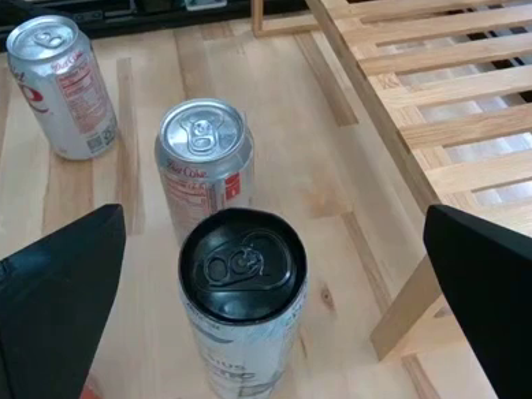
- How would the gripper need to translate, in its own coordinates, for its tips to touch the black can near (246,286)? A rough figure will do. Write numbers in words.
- Left: one centimetre, down: six centimetres, forward: six centimetres.
